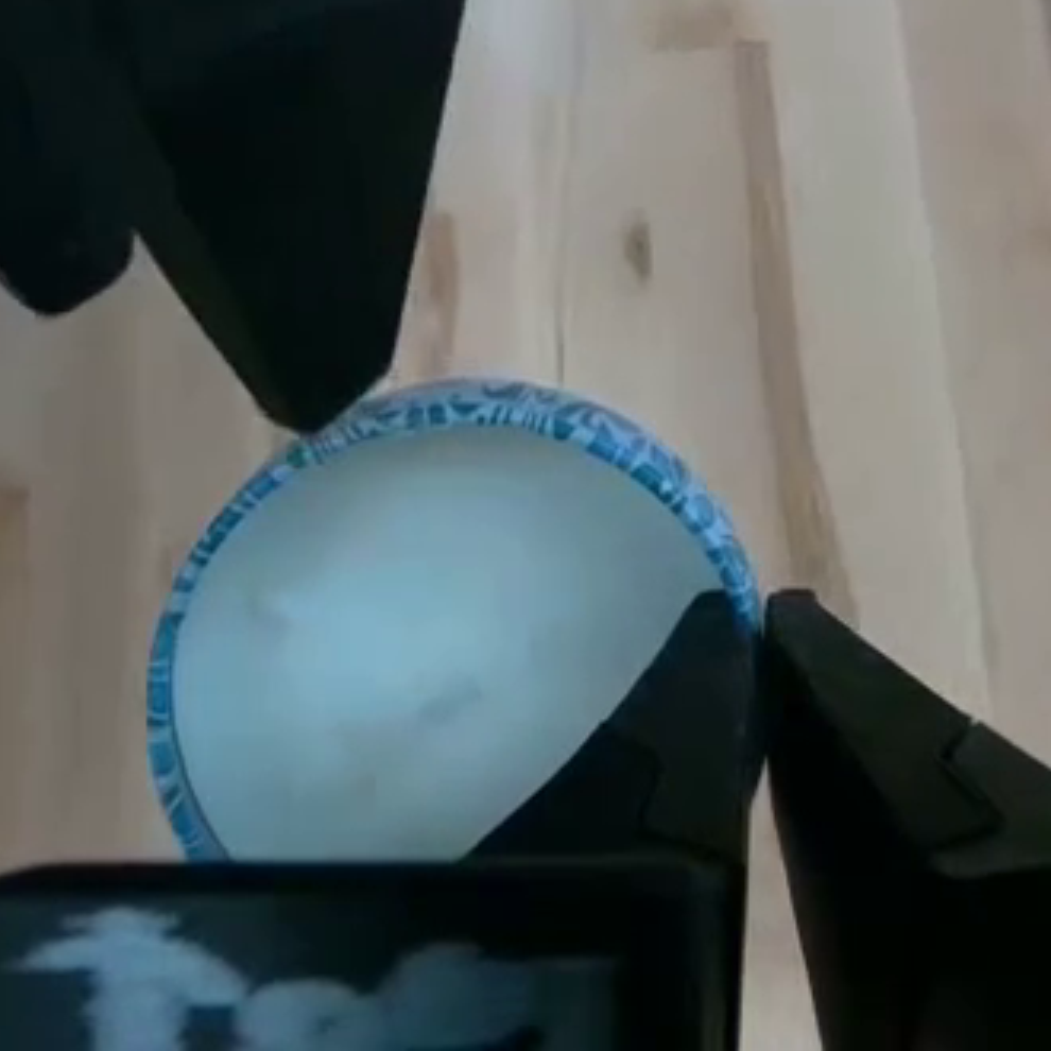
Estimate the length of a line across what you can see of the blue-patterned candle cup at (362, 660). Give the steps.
Real size: about 5.9 cm
Edges: (167, 813), (649, 437)
Size in the image = sqrt((649 - 167)^2 + (813 - 437)^2) = 611 px
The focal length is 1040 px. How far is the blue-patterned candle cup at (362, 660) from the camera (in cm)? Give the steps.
Distance = focal length * real size / size in the image = 1040 * 5.9 / 611 = 10.0 cm
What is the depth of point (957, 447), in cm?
31.5
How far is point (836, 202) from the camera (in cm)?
33.2
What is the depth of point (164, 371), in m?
0.35
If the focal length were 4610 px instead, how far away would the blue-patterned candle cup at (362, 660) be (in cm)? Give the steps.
Distance = focal length * real size / size in the image = 4610 * 5.9 / 611 = 44.5 cm
